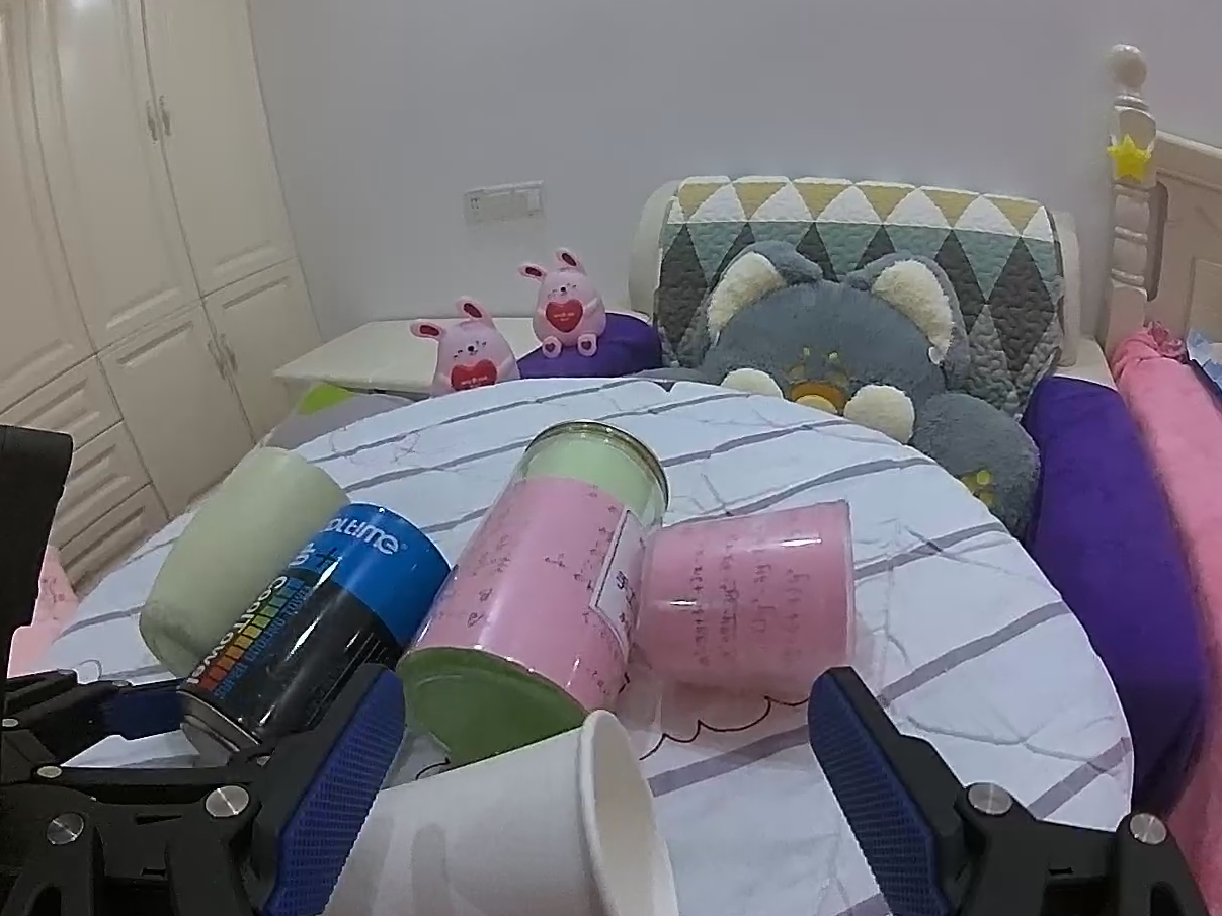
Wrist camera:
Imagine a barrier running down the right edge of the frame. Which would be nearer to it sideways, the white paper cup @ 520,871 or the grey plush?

the grey plush

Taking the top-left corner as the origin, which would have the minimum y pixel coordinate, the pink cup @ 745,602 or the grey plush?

the grey plush

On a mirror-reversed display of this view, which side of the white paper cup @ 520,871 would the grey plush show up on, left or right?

left

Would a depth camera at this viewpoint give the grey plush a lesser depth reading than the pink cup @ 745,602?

no

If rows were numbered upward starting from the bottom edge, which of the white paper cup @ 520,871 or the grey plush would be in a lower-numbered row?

the white paper cup

